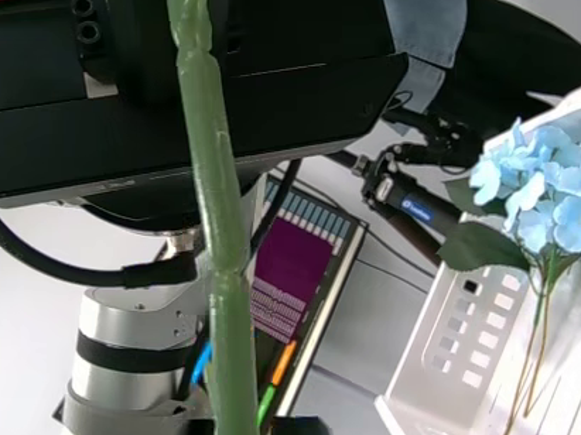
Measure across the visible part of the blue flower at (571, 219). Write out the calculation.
Physical size ≈ 5.1 cm
Edge pixels: (571, 195), (571, 253)
Size in pixels = 253 - 195 = 58 px
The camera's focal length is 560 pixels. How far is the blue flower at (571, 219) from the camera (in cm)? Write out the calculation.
Depth = focal length × physical size / size in pixels = 560 × 5.1 / 58 = 49.2 cm
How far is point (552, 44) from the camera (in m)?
1.29
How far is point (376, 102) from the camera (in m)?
0.13
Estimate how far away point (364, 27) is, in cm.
14.0
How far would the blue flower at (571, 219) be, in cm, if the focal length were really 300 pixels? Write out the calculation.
Depth = focal length × physical size / size in pixels = 300 × 5.1 / 58 = 26.4 cm
